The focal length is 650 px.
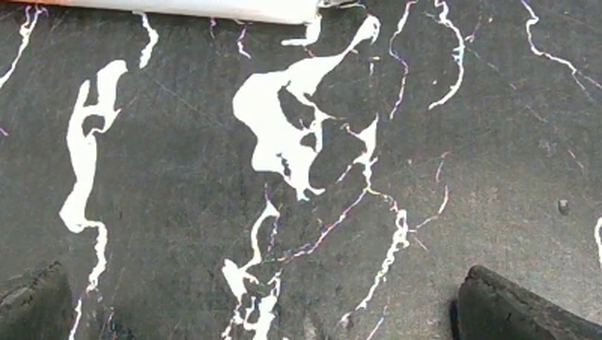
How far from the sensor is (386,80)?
0.180 meters

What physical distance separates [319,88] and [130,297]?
75 millimetres

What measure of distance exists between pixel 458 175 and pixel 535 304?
0.177ft

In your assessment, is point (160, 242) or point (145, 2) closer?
point (160, 242)

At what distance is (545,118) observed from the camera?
0.568 ft

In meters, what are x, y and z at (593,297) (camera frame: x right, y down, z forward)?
(0.069, 0.030, 0.154)

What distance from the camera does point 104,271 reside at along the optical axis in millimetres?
162

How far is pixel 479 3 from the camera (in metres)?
0.189

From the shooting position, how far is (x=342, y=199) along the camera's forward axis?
0.167 m

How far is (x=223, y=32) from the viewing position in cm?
19.0

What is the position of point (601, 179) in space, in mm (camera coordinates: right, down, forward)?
(75, 3, 165)

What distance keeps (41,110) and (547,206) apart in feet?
0.454

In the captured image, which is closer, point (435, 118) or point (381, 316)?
point (381, 316)

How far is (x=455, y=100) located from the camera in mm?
177

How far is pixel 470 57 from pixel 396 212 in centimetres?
5.0

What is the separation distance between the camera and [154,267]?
0.162 m

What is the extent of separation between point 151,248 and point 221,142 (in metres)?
0.034

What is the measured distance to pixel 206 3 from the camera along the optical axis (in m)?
0.184

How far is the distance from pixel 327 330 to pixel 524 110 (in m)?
0.078

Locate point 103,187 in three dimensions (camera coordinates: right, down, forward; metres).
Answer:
(-0.053, 0.005, 0.172)

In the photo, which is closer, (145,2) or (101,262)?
(101,262)
